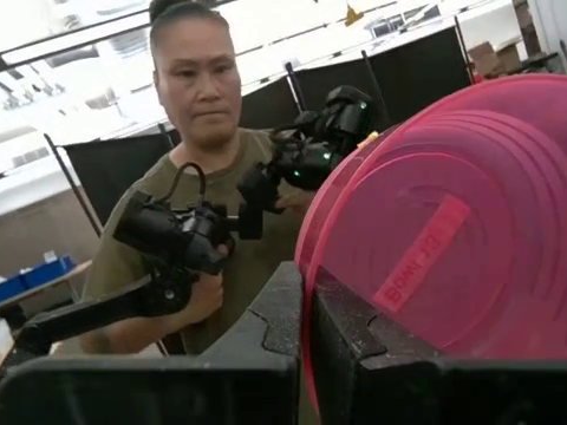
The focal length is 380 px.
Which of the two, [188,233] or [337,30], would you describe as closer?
[188,233]

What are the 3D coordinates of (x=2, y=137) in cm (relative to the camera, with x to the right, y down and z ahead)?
(-275.2, -73.6, 356.9)

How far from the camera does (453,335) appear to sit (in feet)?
0.485

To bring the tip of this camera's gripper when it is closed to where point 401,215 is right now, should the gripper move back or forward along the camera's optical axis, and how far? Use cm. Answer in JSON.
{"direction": "forward", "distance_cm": 3.4}

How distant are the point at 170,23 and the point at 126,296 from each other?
1.518 feet

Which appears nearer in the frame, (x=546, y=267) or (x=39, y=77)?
(x=546, y=267)

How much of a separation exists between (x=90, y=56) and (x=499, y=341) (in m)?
4.060

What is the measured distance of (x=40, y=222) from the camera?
146.39 inches

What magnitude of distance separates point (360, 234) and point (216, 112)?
1.967ft

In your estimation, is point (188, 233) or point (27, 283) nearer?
point (188, 233)

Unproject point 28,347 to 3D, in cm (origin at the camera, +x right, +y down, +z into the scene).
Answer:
(-33.8, 18.0, 48.4)

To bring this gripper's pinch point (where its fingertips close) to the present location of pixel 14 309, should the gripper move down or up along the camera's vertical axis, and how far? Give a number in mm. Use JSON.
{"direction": "down", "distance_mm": 957}

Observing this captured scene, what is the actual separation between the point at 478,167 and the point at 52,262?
4.240 meters

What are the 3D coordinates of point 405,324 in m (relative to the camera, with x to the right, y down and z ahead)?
(0.046, 0.042, 0.144)

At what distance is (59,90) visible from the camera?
11.539 ft

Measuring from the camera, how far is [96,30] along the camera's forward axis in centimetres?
219.5

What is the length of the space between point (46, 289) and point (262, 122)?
3.110 m

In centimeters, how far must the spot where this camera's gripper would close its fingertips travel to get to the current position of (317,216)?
1.9

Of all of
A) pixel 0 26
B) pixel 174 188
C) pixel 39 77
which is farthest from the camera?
pixel 39 77

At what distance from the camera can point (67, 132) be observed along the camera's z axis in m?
3.587

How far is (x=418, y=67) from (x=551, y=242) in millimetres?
2658

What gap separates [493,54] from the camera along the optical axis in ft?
10.597

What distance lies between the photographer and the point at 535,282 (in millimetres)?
149

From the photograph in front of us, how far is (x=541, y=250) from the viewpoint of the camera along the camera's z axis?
0.485ft

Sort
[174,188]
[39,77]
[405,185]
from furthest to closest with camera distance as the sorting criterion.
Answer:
[39,77]
[174,188]
[405,185]

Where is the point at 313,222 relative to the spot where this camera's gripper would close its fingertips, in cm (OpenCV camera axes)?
(0.3, -1.6, 0.2)

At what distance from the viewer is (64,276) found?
11.896ft
